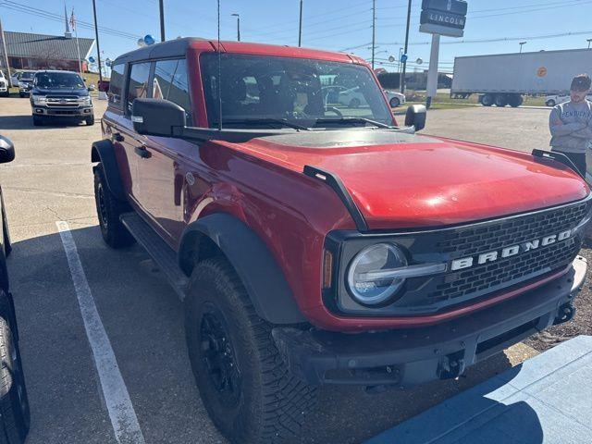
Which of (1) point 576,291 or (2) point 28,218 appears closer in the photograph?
(1) point 576,291

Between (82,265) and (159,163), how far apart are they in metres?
1.95

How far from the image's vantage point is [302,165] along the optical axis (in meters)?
2.15

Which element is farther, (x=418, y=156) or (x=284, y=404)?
(x=418, y=156)

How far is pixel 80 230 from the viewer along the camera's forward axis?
570 cm

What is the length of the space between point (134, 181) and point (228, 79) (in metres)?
1.70

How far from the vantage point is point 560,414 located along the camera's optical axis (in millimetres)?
2559

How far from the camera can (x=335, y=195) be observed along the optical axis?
1.78 m

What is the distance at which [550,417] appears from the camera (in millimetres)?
2531

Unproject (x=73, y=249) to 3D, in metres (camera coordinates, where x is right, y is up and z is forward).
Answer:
(-2.47, -0.30, 5.06)

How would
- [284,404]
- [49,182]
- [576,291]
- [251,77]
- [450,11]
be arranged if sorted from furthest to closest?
[450,11], [49,182], [251,77], [576,291], [284,404]

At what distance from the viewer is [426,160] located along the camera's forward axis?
7.86 feet

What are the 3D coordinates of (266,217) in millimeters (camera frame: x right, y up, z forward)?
(-129, 18, 2023)

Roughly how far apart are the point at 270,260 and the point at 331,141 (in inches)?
39.2

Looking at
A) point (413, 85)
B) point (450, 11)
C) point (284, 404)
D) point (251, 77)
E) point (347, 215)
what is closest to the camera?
point (347, 215)

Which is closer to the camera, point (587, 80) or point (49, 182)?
point (587, 80)

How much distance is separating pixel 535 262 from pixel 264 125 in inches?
68.7

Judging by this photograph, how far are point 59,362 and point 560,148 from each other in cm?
601

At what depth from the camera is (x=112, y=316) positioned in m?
3.66

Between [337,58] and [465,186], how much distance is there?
199 cm

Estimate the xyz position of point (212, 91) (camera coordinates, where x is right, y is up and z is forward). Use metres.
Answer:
(-0.53, 0.83, 2.90)

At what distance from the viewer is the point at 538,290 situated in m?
2.34

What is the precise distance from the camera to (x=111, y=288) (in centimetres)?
416
